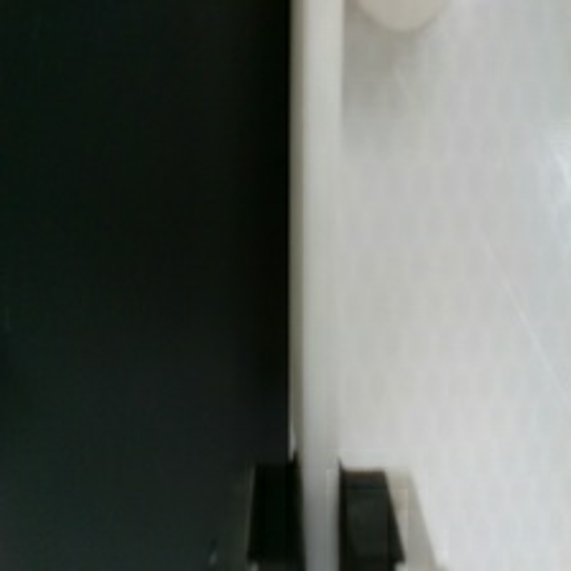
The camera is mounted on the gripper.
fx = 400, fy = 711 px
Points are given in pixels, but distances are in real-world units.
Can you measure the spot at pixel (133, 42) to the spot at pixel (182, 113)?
approximately 16 mm

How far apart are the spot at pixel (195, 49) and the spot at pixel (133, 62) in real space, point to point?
approximately 16 mm

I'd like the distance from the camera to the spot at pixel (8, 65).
approximately 105 mm

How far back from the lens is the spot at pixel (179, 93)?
approximately 109 mm

